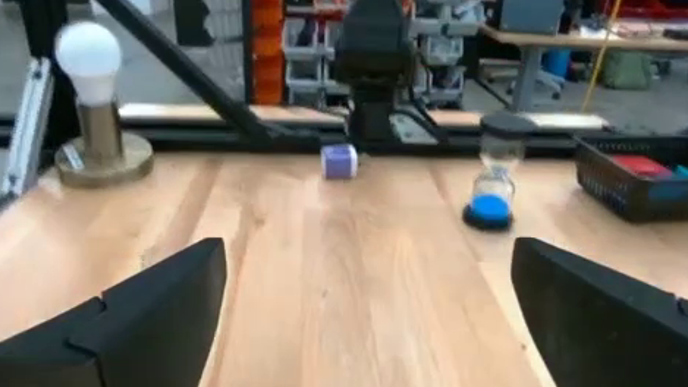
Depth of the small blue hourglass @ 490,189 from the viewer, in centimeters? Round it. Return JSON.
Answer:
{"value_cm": 44}
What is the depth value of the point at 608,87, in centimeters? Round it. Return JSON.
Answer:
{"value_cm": 391}
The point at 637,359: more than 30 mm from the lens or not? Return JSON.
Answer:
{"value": true}
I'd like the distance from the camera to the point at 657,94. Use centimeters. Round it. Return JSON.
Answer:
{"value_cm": 376}
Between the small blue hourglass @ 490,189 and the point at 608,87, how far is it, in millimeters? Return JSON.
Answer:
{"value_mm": 4102}
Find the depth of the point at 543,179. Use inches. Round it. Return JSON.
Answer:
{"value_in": 21}
